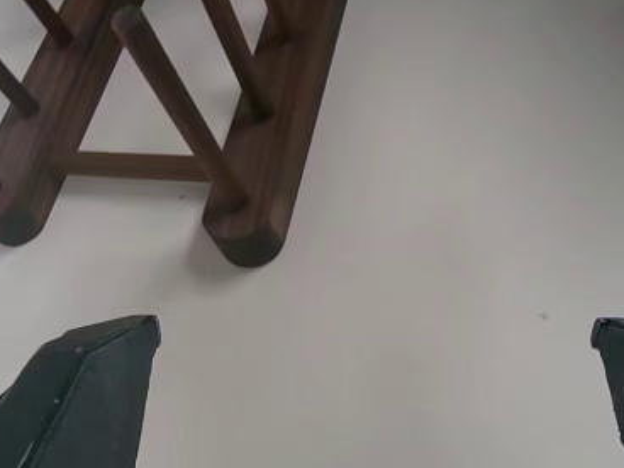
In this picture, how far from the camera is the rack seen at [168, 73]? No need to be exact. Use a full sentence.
The depth of the rack seen at [168, 73] is 15 centimeters.
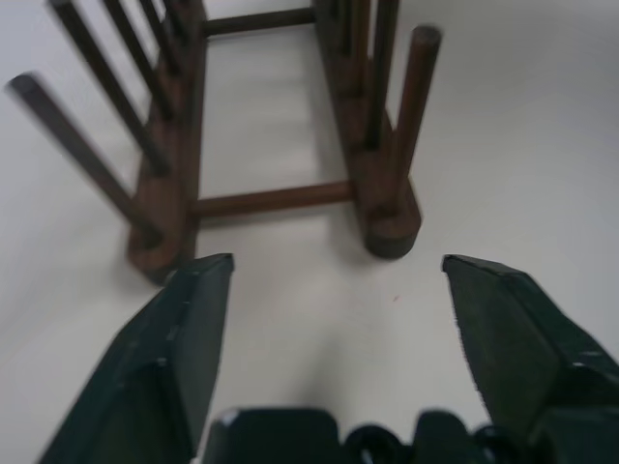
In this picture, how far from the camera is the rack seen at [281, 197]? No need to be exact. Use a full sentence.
The depth of the rack seen at [281, 197] is 17 centimeters.
